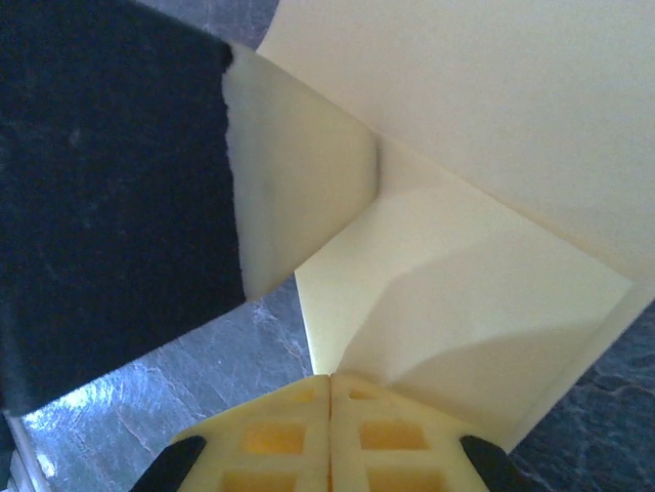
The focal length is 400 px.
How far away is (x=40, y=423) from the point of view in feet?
0.758

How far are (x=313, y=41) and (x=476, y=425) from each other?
90mm

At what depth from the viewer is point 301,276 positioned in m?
0.101

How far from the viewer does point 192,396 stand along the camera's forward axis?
13.4 centimetres

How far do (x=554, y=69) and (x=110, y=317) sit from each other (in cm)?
7.6

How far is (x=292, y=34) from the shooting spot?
0.096 m

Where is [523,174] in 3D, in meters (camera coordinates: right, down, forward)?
(0.033, -0.012, 0.068)

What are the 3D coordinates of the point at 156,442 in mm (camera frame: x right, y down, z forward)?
(-67, 76, 151)

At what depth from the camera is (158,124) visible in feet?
0.160

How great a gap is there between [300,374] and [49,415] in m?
0.199

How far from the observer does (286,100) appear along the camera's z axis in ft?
0.186

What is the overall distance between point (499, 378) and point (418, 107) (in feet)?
0.177

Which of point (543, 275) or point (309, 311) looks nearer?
point (543, 275)

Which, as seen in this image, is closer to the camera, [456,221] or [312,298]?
[456,221]

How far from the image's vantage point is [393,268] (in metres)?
0.085

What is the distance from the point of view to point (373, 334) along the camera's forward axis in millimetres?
89

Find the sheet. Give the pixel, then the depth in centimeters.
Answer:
(492, 308), 7.3 centimeters
